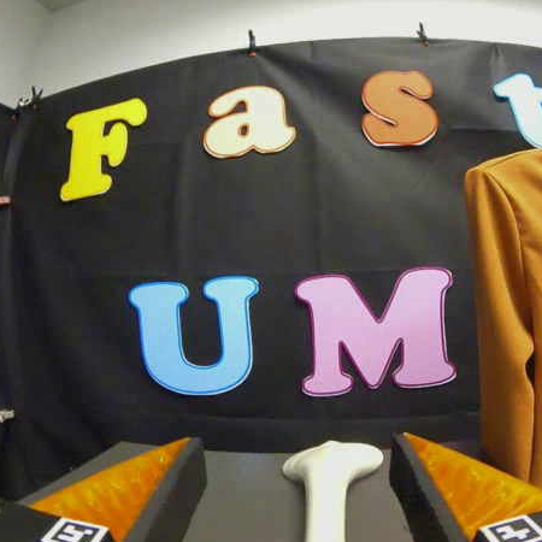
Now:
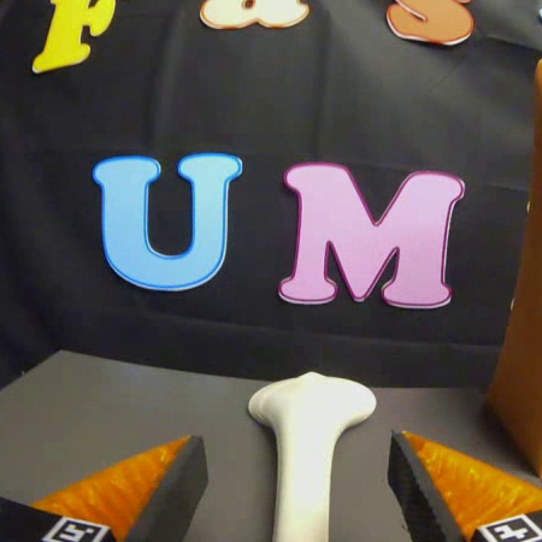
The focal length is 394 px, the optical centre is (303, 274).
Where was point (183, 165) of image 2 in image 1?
[208, 288]
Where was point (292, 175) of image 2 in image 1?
[301, 288]
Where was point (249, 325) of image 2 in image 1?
[279, 419]
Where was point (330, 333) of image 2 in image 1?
[351, 418]
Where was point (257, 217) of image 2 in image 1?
[276, 328]
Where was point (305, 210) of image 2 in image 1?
[316, 317]
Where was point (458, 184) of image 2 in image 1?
[445, 274]
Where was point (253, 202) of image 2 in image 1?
[272, 317]
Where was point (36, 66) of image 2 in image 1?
[64, 195]
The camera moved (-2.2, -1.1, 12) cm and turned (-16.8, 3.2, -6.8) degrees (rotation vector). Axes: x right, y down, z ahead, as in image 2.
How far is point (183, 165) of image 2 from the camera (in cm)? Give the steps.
Match in image 1: (208, 288)
Lens distortion: too large to triangulate
Depth by eye ≈ 74.8 cm
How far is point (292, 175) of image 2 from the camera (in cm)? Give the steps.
Match in image 1: (301, 288)
Lens distortion: too large to triangulate
Depth by eye ≈ 75.4 cm
